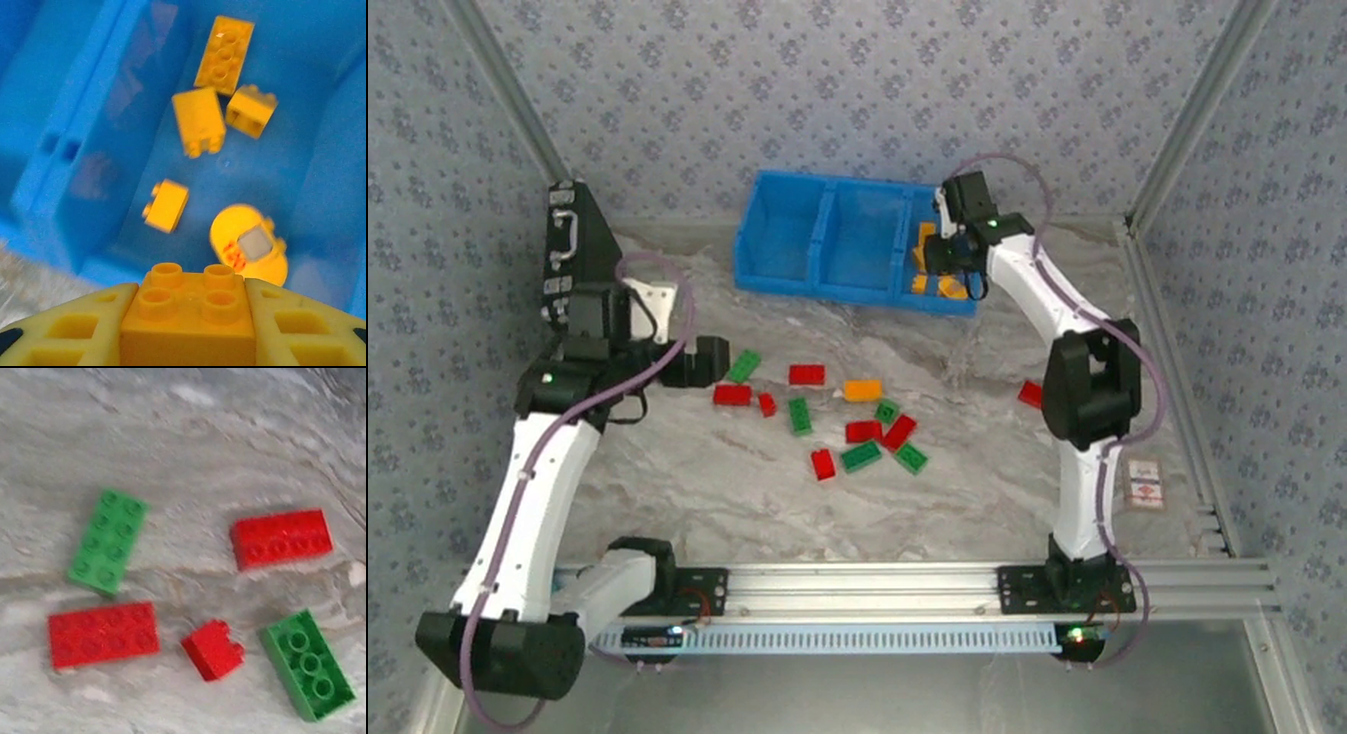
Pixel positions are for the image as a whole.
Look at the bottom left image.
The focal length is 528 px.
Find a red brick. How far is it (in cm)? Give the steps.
Location: (280, 539)
Endpoints: (232, 547), (329, 530)
Size in the image = √((329 - 232)² + (547 - 530)²) = 98 px
Physical size ≈ 6.8 cm
Distance from the camera = focal length · physical size / size in the image = 528 · 6.8 / 98 = 36.6 cm
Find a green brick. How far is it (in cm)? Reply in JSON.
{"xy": [108, 540], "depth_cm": 33.0}
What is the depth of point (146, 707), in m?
0.323
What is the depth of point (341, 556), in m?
0.378
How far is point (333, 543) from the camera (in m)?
0.380
